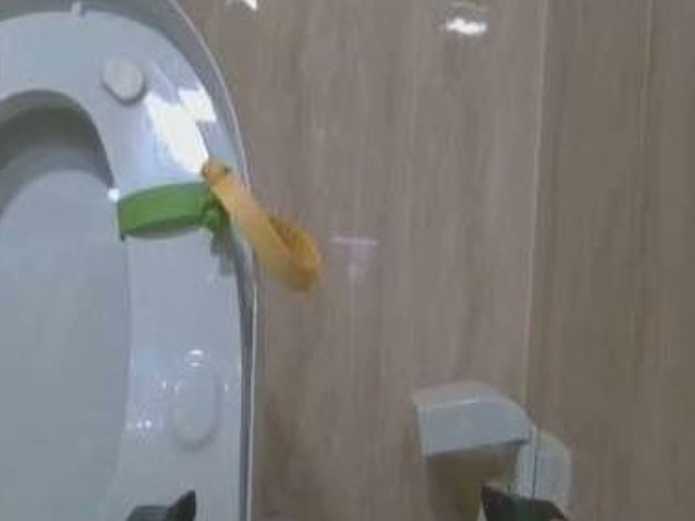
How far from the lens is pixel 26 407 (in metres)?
0.438

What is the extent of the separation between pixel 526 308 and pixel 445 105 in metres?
0.204

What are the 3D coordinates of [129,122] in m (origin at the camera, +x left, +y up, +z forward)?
(0.162, 0.077, 0.442)

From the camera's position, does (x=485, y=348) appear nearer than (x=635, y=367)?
No

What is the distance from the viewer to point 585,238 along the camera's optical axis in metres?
0.646

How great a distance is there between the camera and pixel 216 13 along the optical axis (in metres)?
0.741

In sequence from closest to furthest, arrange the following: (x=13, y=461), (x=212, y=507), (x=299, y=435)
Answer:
(x=212, y=507) → (x=13, y=461) → (x=299, y=435)

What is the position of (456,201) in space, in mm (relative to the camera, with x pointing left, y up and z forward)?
(-127, 51, 716)

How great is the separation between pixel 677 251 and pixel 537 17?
1.141 ft

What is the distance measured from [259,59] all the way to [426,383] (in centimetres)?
35.4

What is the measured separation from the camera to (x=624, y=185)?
0.572 meters

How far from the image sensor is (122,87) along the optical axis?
1.478 feet

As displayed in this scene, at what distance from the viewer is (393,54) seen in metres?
0.737

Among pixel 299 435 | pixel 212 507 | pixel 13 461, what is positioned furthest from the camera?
pixel 299 435

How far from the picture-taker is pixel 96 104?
0.452 m

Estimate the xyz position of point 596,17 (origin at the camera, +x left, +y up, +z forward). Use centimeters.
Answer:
(-27.2, 19.9, 68.5)

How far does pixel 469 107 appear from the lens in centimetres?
73.0

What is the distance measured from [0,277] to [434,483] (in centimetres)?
46.9

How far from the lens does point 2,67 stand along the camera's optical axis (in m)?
0.467

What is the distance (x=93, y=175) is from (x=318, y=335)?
306 millimetres

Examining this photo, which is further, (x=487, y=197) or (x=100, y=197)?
(x=487, y=197)

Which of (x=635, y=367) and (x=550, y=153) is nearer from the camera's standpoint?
(x=635, y=367)
